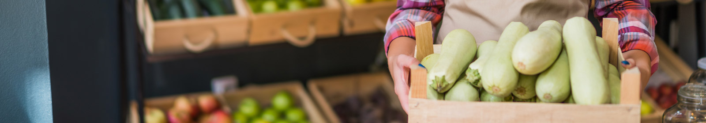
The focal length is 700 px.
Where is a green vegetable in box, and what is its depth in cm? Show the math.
Location: (503, 62)
Endpoints: (493, 94), (515, 22)
Span in pixels = sqrt((515 - 493)**2 + (94 - 22)**2) = 75 px
Actual span ~ 16.0 cm
Distance = focal length * actual span / span in pixels = 700 * 16.0 / 75 = 149.3 cm
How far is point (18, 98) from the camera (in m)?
2.11
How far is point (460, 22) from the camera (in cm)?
207.8
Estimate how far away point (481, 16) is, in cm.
202.4
